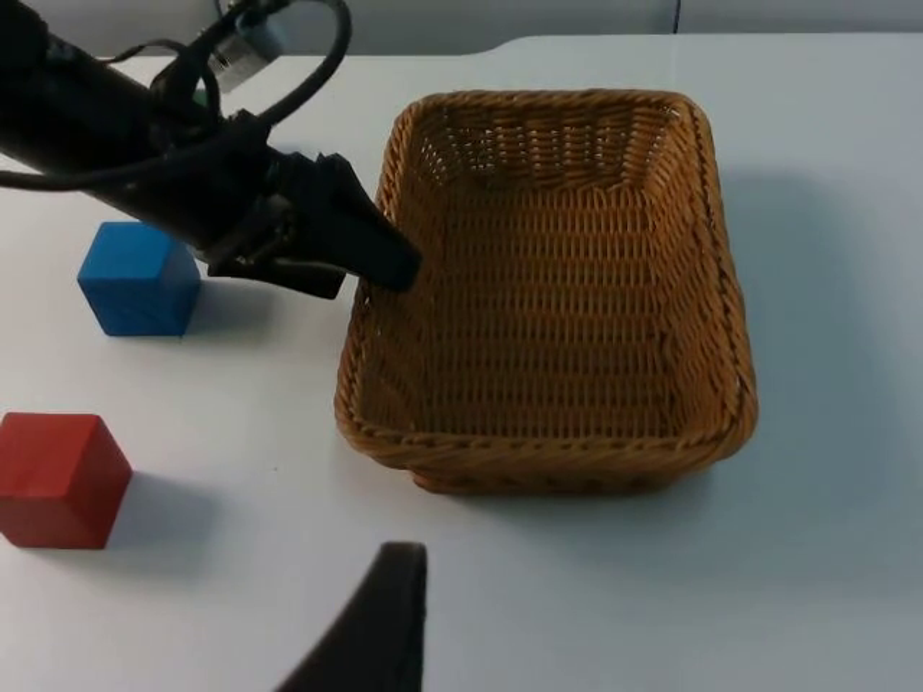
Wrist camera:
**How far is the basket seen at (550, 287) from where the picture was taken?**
approximately 54.5 centimeters

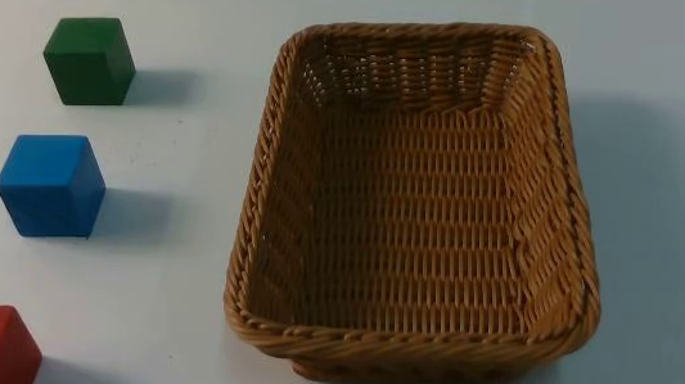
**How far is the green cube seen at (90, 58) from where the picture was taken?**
approximately 60.8 centimeters

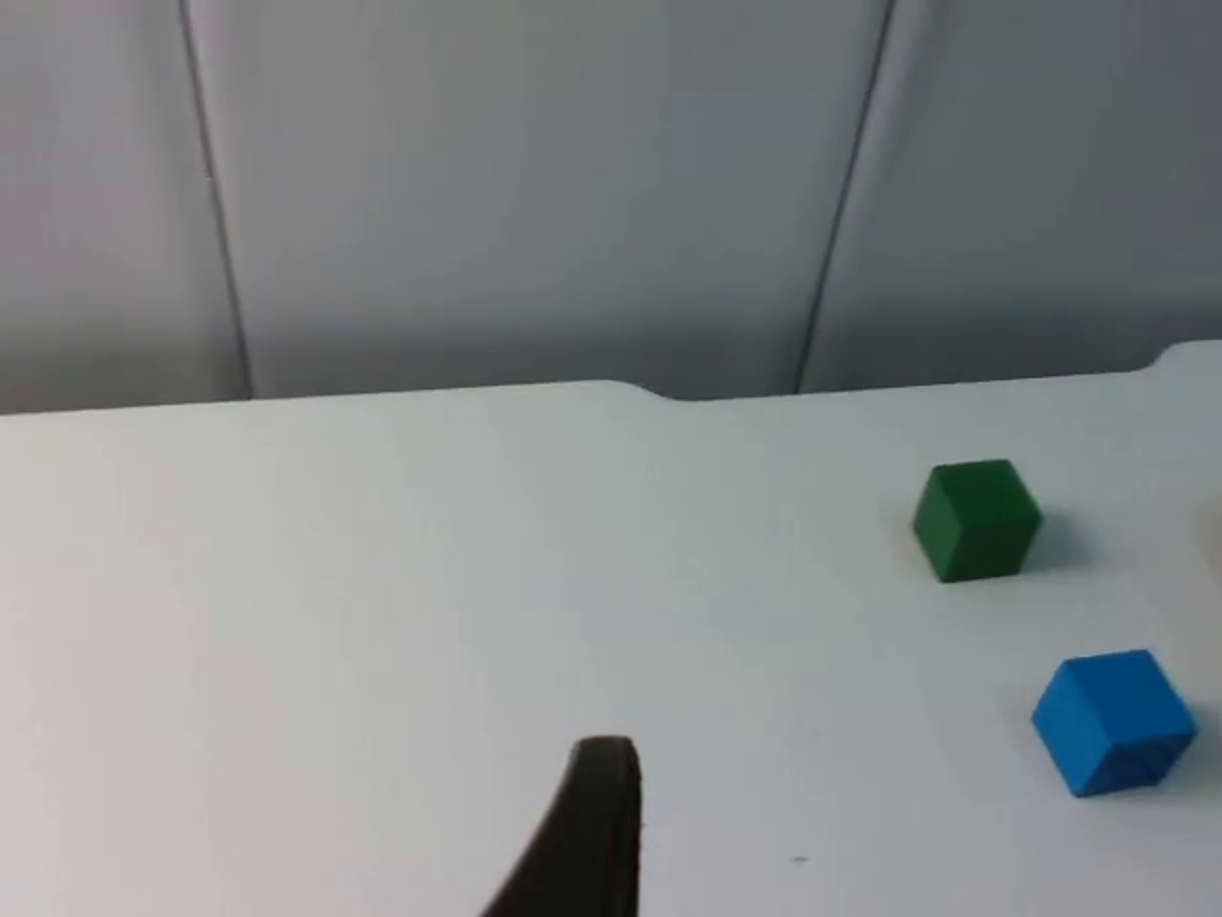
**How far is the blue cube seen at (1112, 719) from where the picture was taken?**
approximately 56.9 centimeters

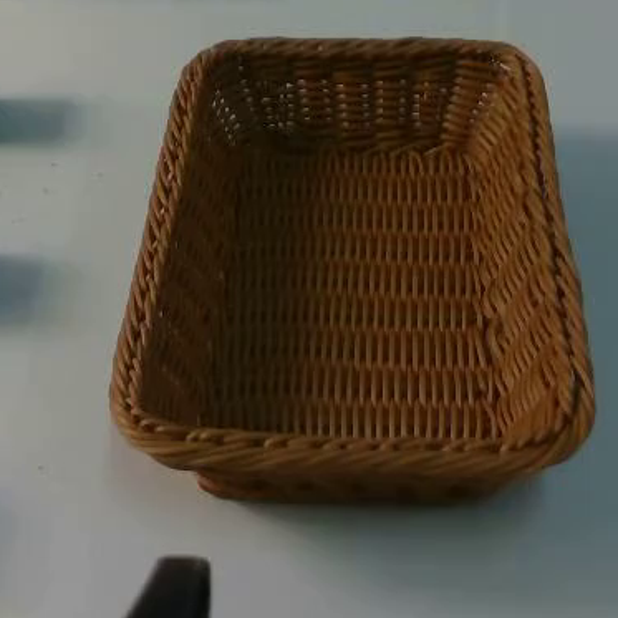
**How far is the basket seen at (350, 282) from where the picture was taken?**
approximately 53.7 centimeters

